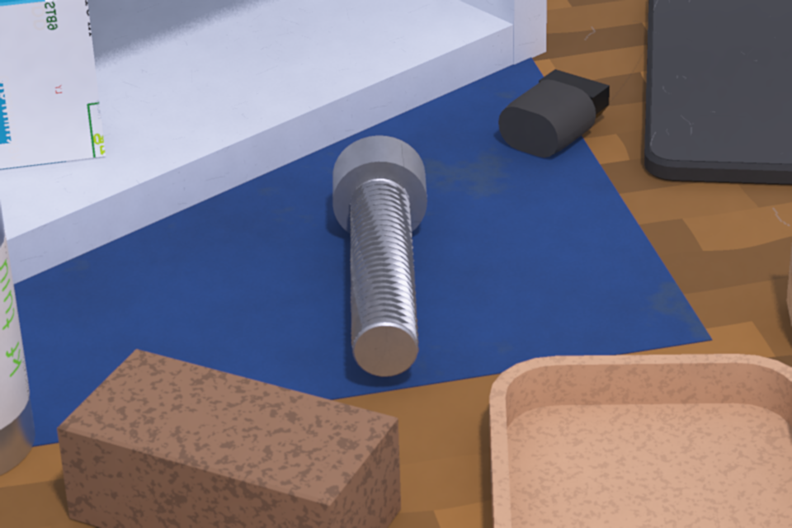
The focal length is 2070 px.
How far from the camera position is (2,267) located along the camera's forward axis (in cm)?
56.1

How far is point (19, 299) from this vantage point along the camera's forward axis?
0.663 m

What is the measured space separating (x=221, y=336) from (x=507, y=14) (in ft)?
0.684

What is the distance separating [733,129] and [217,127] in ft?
0.595

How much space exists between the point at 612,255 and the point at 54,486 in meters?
0.202

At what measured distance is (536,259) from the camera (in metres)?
0.674

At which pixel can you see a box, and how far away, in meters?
(223, 454), 0.539 meters

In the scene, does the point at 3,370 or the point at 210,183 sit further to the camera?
the point at 210,183

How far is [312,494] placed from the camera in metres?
0.523

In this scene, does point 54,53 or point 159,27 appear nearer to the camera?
point 54,53

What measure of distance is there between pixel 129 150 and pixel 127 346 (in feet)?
0.316

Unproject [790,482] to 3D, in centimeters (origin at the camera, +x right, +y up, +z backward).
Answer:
(10.9, -6.0, -56.9)

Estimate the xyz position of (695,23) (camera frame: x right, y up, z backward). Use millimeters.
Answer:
(116, 93, -801)

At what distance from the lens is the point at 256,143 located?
2.358ft

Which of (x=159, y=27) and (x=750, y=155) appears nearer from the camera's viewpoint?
(x=750, y=155)

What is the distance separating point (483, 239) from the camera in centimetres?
68.6

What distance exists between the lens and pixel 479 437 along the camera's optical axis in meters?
0.595

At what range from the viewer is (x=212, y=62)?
76.5 cm
